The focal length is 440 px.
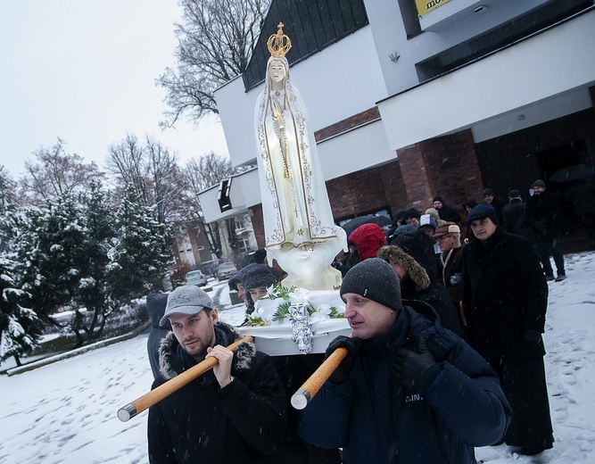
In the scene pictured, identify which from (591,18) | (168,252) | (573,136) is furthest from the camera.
(168,252)

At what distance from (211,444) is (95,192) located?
54.4 ft

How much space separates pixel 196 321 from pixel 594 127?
11062 millimetres

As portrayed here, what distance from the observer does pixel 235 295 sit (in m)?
14.2

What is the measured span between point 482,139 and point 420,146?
73.7 inches

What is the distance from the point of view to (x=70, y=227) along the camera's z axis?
1400cm

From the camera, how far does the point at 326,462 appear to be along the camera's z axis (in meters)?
2.56

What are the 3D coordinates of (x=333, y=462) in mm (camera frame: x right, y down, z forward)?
(211, 1364, 2609)

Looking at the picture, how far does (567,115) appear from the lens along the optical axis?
33.7 feet

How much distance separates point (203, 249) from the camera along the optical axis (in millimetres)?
59688

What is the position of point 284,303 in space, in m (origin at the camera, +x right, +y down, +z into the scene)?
(-0.10, 0.54, 3.29)

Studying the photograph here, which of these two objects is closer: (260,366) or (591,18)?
(260,366)

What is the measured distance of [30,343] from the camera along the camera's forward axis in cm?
1227

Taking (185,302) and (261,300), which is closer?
(185,302)

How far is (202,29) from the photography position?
22703 millimetres

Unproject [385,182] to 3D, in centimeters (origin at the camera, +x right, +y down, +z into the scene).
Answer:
(292, -163, 1456)

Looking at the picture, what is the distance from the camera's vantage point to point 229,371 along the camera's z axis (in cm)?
188

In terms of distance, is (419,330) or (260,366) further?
(260,366)

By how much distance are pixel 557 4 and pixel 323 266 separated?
10.5m

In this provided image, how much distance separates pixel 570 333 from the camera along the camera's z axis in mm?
5031

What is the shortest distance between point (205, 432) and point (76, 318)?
46.1 ft

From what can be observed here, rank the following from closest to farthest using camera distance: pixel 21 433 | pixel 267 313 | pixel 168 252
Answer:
pixel 267 313, pixel 21 433, pixel 168 252

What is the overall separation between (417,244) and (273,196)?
1.70 meters
